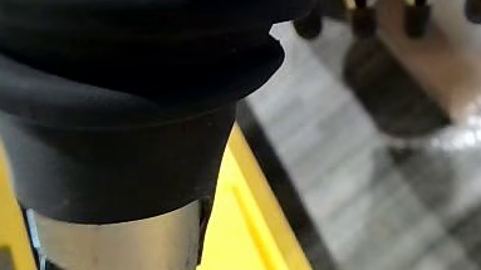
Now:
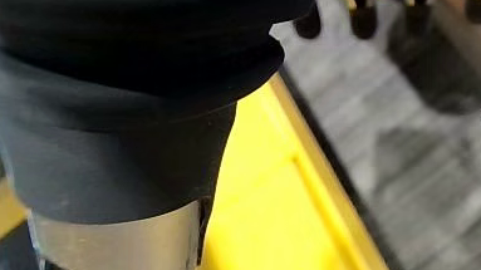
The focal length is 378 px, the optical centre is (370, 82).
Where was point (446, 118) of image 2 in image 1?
[399, 142]
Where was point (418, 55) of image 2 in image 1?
[372, 80]
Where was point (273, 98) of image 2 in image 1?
hidden
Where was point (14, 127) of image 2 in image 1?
on the gripper
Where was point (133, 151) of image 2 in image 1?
on the gripper
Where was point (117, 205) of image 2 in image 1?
on the gripper
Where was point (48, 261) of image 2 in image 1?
on the gripper
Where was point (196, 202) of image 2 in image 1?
on the gripper
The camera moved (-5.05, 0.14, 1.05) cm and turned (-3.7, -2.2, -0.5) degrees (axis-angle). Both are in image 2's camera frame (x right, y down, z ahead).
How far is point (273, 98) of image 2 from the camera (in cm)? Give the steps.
In image 1: hidden, so can't triangulate
Depth by eye: about 44.5 cm
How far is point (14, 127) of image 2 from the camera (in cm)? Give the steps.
In image 1: it moves with the camera, so can't triangulate
Depth by eye: about 4.9 cm
